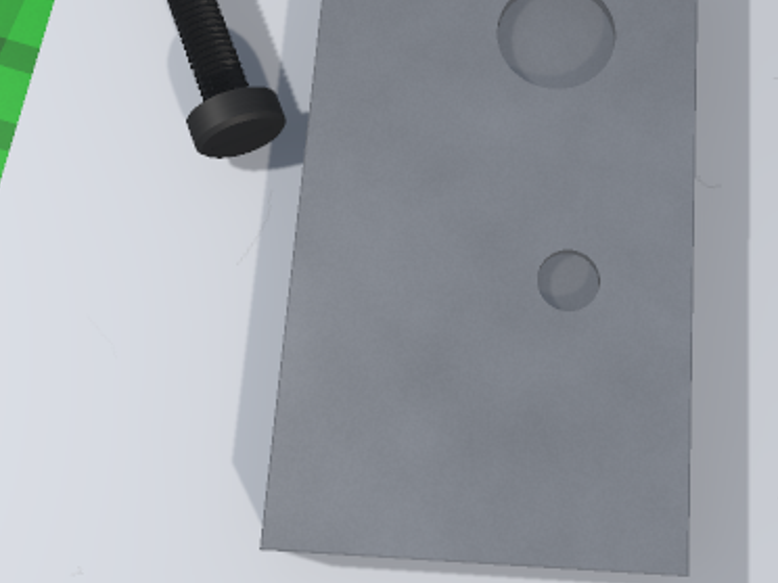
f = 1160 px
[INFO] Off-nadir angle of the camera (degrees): 13
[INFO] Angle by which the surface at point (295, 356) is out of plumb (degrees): 90
